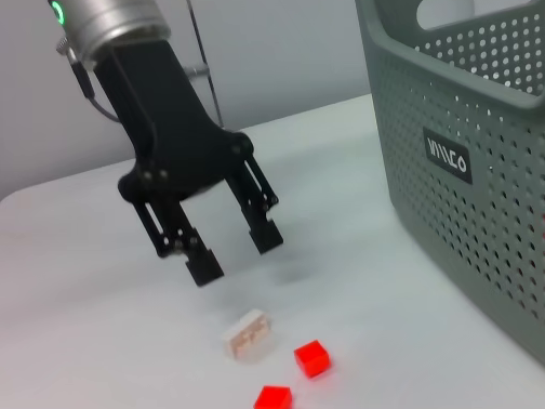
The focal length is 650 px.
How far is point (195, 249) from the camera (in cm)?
39.7
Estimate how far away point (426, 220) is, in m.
0.45
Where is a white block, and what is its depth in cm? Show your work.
Pixel: (246, 334)
Opposite edges: (227, 352), (267, 315)
Span in the image = sqrt((267 - 227)^2 + (352 - 315)^2) = 54 px
Real span: about 3.7 cm
Distance = focal length * real span / span in the image = 650 * 3.7 / 54 = 44.5 cm
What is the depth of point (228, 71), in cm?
82.1
